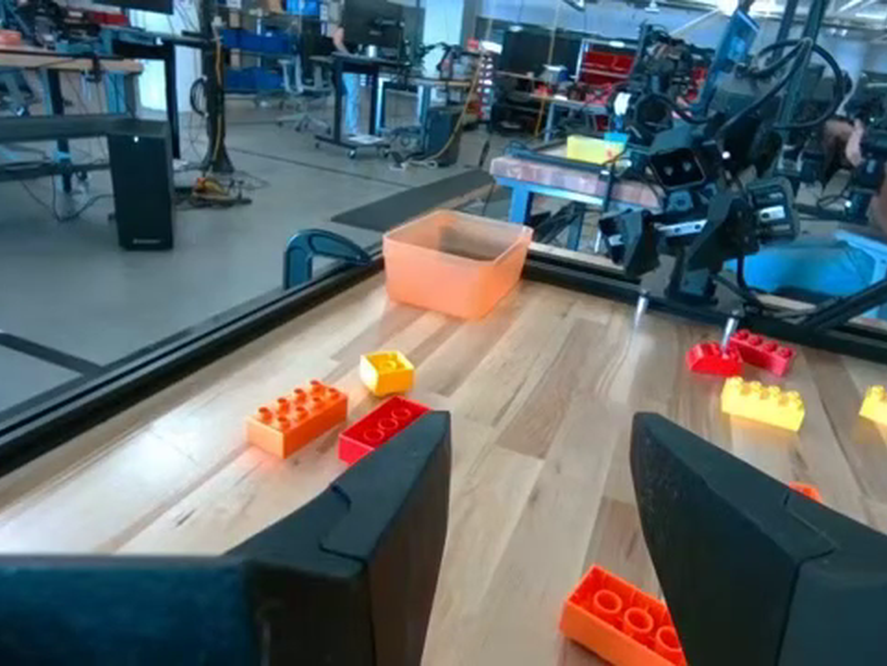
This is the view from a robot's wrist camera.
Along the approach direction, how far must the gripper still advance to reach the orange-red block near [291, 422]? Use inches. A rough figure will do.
I'd say 10 in.
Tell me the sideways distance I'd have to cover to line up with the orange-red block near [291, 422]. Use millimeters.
143 mm to the left.
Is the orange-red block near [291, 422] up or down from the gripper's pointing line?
You'd move down.
